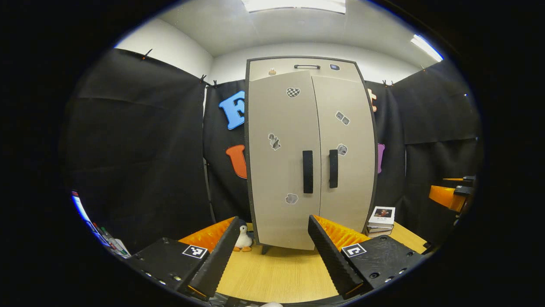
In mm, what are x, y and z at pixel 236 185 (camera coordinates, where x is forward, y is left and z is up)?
(1207, 332, -335)

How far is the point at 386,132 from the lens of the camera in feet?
3.12

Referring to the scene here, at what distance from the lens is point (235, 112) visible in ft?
3.86

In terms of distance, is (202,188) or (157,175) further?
(202,188)

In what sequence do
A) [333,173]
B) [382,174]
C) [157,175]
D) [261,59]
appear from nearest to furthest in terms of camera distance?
[333,173]
[261,59]
[157,175]
[382,174]

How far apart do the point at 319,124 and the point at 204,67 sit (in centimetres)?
205.1

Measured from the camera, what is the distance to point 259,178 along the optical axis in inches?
20.09

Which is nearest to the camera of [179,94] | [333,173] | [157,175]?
[333,173]

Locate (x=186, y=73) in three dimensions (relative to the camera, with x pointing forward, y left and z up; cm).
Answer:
(81.7, 71.6, 76.6)

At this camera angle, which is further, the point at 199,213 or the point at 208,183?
the point at 208,183

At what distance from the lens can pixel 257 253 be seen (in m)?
0.62

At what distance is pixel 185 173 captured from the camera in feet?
3.05

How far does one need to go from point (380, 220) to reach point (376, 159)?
50.9cm

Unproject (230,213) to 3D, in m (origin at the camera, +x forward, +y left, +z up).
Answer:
(1.221, 0.423, -0.668)

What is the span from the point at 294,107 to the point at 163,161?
896 millimetres

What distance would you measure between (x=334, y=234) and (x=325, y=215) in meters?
0.42

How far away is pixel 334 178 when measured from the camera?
394mm

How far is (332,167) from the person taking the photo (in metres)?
0.40

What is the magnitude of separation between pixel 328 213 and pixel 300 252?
408 millimetres

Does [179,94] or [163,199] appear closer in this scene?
[163,199]

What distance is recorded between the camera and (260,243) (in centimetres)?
54.7

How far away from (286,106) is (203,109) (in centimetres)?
101.5

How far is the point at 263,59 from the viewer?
541 millimetres
